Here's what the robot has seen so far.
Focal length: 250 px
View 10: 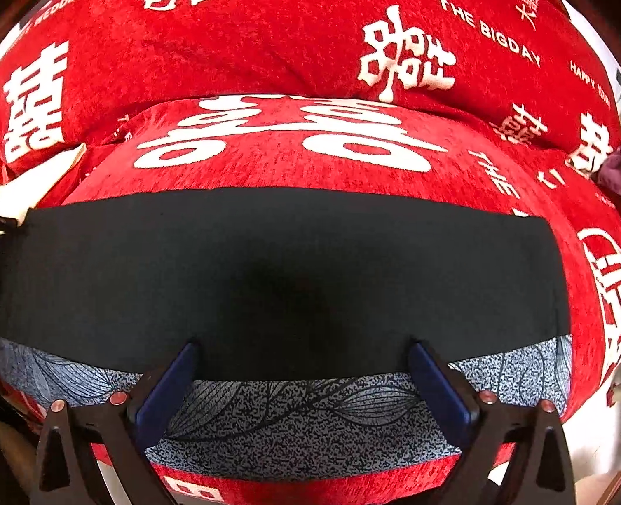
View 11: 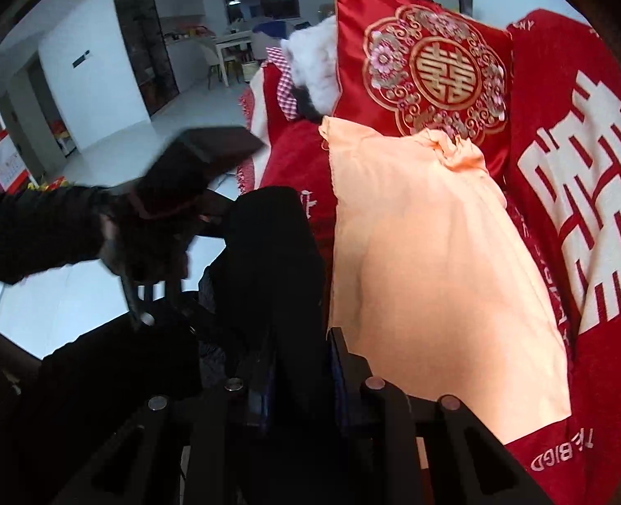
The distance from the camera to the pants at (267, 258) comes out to 0.13 meters.
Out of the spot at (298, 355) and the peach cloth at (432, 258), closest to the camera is the spot at (298, 355).
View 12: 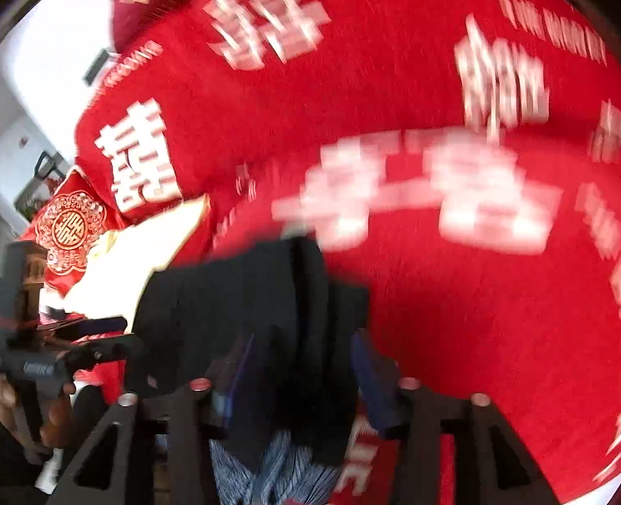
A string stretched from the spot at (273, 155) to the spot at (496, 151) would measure 0.40 meters.
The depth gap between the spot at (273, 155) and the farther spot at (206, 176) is 0.08 meters.
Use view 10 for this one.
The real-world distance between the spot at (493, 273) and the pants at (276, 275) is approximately 0.14 meters.
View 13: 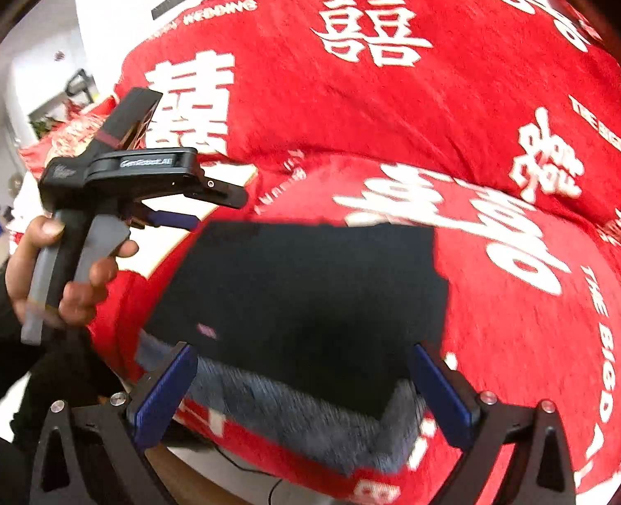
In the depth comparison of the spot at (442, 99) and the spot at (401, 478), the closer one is the spot at (401, 478).
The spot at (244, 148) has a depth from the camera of 0.57 meters.
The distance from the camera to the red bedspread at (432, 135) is 0.40 meters.
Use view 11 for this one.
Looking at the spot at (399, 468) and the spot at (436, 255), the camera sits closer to the spot at (399, 468).
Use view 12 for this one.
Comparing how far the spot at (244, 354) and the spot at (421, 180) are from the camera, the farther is the spot at (421, 180).
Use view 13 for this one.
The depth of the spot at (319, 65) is 0.42 meters.
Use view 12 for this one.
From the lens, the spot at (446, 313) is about 0.16 meters away.
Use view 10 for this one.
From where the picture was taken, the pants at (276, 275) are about 0.13 meters away.
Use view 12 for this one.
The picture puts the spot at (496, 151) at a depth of 0.29 meters.
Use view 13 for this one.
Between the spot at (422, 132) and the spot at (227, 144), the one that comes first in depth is the spot at (422, 132).
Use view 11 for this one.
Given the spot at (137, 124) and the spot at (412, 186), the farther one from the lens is the spot at (137, 124).
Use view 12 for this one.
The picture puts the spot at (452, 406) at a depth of 0.06 meters.
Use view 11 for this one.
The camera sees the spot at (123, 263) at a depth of 0.15 meters.
